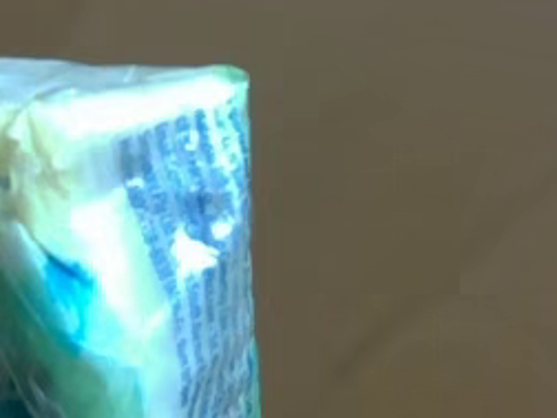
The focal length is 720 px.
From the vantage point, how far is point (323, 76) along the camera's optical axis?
216mm

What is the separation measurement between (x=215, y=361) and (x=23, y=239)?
0.030m

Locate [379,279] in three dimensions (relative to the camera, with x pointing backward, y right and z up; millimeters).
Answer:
(-250, 33, -24)

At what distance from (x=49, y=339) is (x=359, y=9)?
162 mm

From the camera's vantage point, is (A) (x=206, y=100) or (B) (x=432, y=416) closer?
(A) (x=206, y=100)

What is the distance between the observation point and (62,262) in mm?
66

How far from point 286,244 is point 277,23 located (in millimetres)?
72

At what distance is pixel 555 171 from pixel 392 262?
5.6 cm

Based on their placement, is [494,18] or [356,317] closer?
[494,18]

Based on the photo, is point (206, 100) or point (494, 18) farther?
point (494, 18)

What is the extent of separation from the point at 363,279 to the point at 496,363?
6.1 cm

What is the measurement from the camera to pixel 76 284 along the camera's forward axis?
67 millimetres

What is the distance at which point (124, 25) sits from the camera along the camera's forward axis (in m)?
0.206

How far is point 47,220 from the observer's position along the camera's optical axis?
0.065 meters

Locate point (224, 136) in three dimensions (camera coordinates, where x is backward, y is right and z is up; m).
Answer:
(-0.084, -0.007, 0.008)

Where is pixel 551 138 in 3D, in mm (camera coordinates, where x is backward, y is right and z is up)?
(-228, 79, 20)

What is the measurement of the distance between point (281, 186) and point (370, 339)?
0.070 meters

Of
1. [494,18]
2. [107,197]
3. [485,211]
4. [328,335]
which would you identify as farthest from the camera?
[328,335]

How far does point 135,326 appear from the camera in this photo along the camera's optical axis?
0.235 feet

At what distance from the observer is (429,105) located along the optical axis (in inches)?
8.71

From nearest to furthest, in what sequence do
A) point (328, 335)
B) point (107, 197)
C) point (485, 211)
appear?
1. point (107, 197)
2. point (485, 211)
3. point (328, 335)

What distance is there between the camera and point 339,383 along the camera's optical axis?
272 millimetres

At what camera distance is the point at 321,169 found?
0.753 ft
